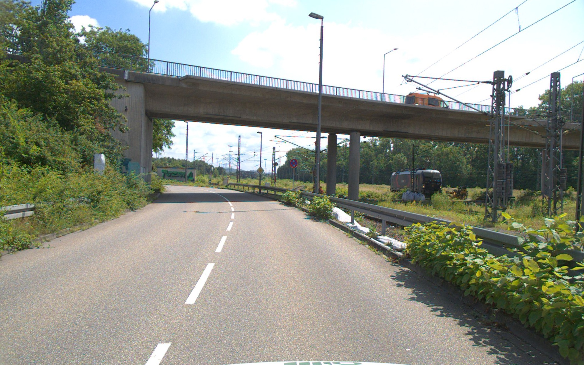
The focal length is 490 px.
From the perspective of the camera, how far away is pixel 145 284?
24.0 ft

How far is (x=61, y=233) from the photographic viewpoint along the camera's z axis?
1312cm

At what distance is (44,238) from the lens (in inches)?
471

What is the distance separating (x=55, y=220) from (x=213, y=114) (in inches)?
1008

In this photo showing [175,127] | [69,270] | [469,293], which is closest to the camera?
[469,293]

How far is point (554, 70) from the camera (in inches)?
1271

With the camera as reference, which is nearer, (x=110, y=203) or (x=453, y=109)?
(x=110, y=203)

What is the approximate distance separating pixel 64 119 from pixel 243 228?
13332 mm

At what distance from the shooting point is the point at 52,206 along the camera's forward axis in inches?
521

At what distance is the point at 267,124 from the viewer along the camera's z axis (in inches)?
1899

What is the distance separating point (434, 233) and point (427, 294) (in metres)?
1.35

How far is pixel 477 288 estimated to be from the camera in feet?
18.8

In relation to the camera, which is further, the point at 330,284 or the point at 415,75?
the point at 415,75

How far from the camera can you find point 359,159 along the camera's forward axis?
151 ft

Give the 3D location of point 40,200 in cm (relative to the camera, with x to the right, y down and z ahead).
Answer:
(-677, 54, 1299)

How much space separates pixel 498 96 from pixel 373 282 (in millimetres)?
18998

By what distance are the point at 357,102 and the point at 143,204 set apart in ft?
71.1

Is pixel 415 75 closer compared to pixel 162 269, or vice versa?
pixel 162 269

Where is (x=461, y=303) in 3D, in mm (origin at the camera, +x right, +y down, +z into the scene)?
(2042, 1458, 6085)

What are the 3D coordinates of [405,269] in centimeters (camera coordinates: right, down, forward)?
(186, 146, 841)

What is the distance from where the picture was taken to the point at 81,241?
39.2 ft

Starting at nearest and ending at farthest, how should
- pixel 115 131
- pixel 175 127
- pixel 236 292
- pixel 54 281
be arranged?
pixel 236 292
pixel 54 281
pixel 115 131
pixel 175 127

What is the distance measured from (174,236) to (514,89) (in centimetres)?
1610
